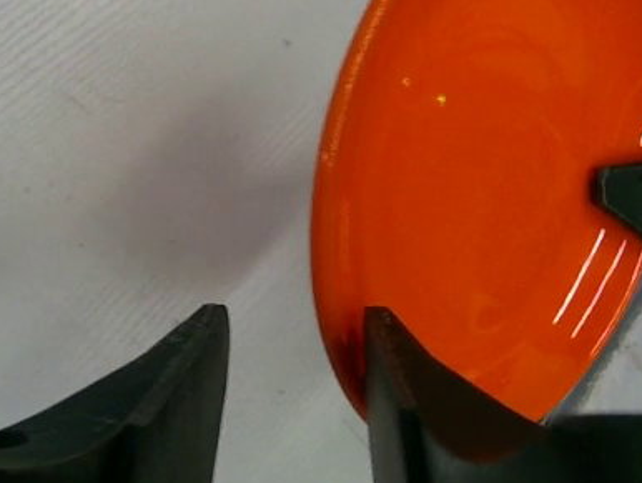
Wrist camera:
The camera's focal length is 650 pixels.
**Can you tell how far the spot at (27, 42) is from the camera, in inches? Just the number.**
10.2

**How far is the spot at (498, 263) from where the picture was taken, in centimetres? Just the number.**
19.2

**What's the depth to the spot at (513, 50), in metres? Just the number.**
0.175

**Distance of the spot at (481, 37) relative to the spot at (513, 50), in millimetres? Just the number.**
14

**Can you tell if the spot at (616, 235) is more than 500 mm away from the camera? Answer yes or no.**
no

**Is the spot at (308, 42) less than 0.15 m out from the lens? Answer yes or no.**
no

